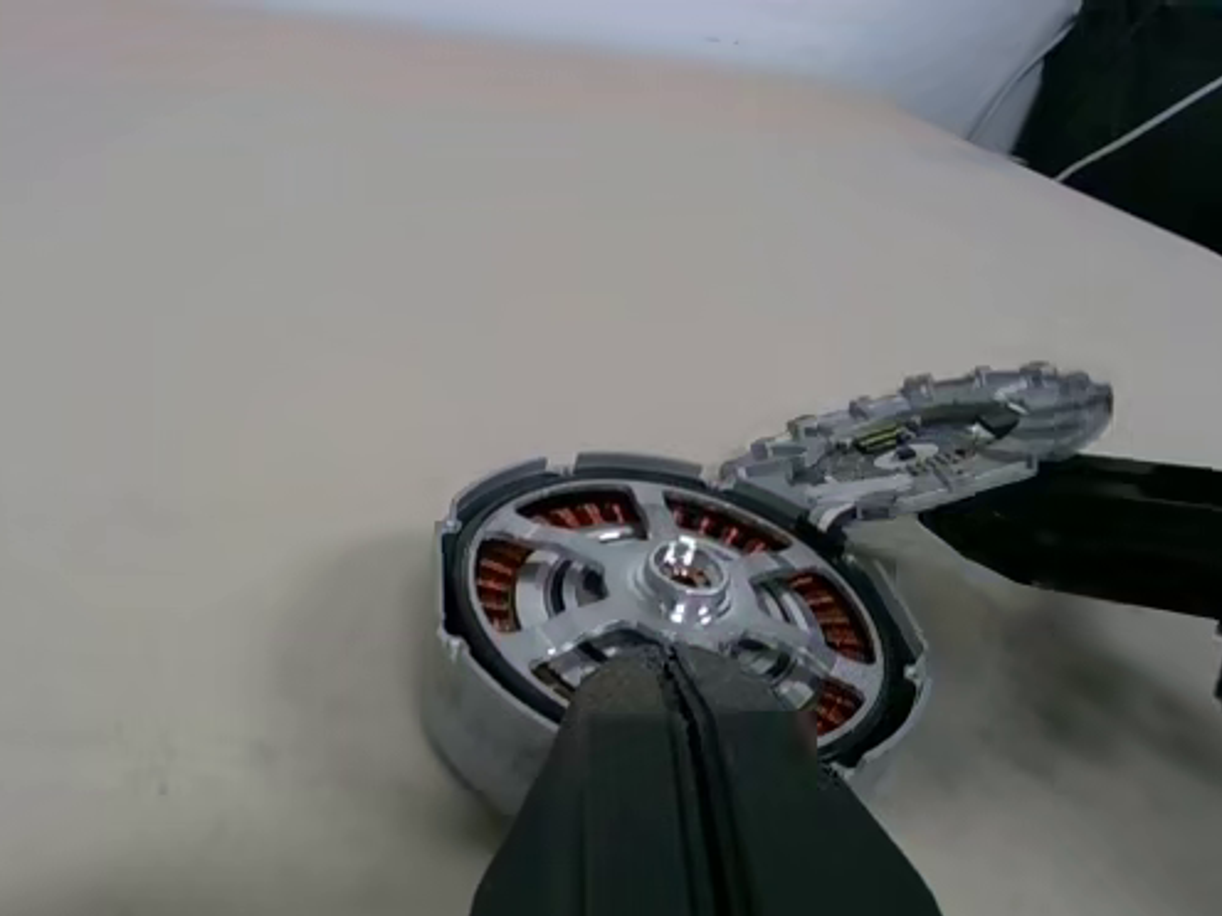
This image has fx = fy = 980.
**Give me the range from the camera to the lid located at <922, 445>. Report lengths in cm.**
Roughly 21.0 cm

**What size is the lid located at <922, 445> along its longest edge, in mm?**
Roughly 78 mm

